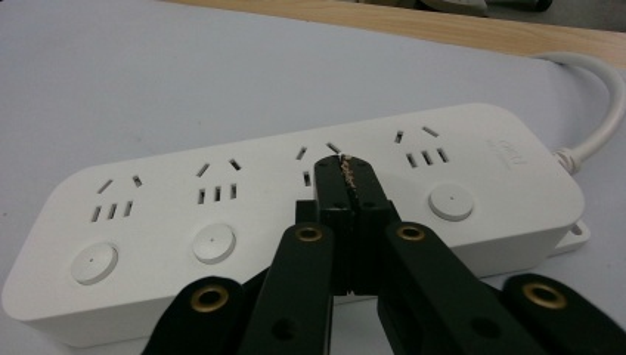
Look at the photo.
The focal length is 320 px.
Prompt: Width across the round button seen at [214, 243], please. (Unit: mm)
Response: 14

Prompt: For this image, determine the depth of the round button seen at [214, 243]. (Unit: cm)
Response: 10.9

